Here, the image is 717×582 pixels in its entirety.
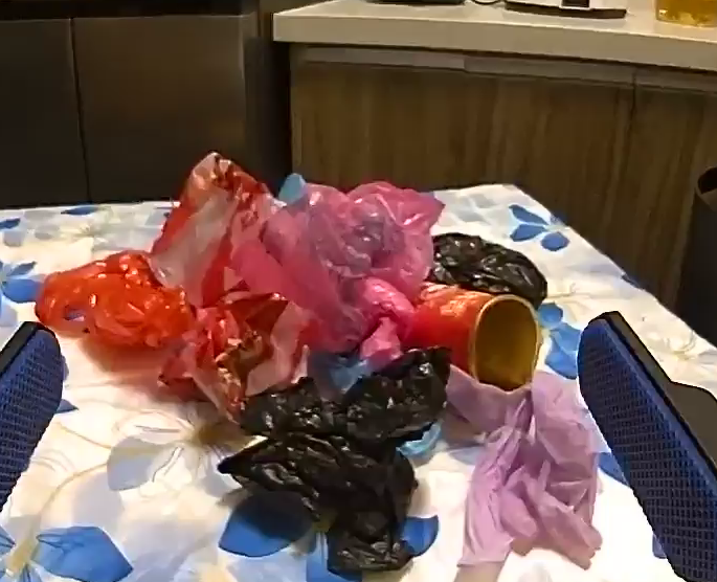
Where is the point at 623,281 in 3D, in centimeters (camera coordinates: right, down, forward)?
(23.7, 0.0, 54.0)

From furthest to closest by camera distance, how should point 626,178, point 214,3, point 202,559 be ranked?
point 626,178
point 214,3
point 202,559

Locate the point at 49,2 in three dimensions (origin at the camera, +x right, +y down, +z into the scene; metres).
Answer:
(-0.583, -0.518, 1.003)

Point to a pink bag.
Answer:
(340, 244)

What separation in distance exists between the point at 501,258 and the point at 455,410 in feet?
0.398

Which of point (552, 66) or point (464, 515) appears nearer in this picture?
point (464, 515)

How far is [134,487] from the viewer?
30.8 cm

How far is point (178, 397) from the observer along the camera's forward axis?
0.378 m

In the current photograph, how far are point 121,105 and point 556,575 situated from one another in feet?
3.451

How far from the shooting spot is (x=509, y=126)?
104.4cm

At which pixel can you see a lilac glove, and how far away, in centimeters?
(534, 474), 31.1 centimeters

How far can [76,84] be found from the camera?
1.069 meters

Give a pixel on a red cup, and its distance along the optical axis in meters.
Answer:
[487,333], 0.367 meters

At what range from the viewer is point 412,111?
1074 millimetres

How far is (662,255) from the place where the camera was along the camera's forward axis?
108.8cm

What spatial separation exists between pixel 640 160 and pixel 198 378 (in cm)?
92.1

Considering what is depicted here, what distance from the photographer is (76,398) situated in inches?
14.12

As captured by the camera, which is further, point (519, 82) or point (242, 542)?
point (519, 82)

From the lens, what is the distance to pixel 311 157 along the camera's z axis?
3.832 feet

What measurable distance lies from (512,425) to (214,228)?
0.679 feet
